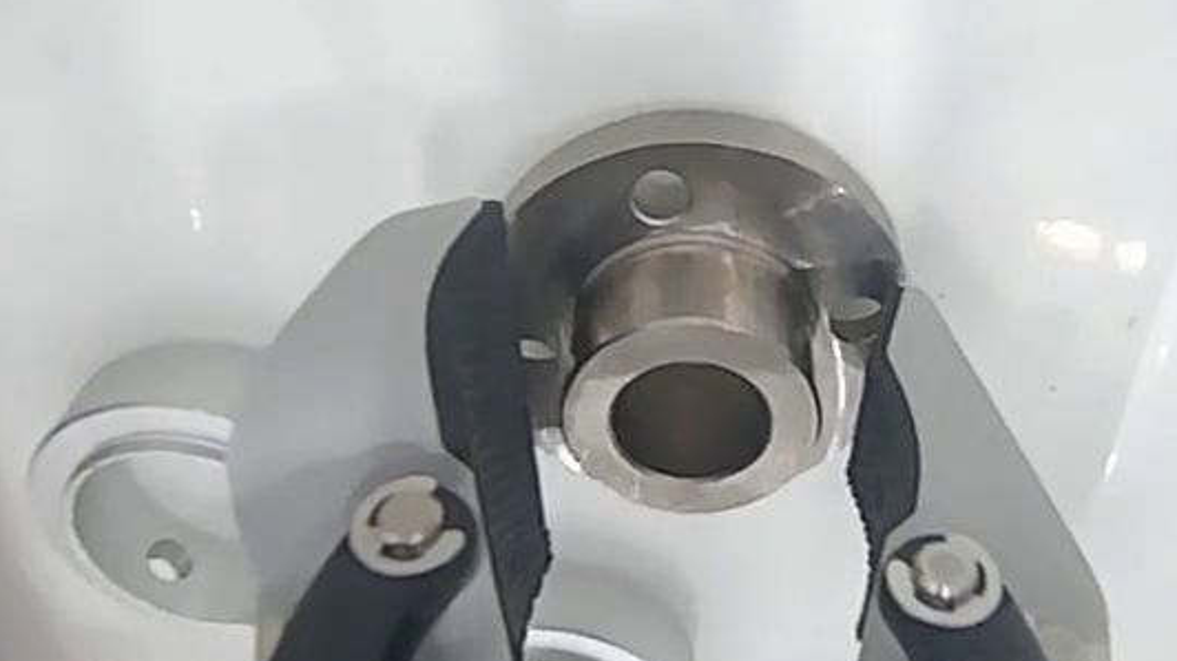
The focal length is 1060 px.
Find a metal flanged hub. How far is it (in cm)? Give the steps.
Pixel: (698, 259)
Edge pixels: (685, 114), (739, 504)
Size in pixels = √((739 - 685)² + (504 - 114)²) = 394 px
True size ≈ 4.6 cm
Depth = focal length · true size / size in pixels = 1060 · 4.6 / 394 = 12.4 cm
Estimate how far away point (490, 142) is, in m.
0.127
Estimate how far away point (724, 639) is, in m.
0.181
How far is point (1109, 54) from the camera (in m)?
0.119
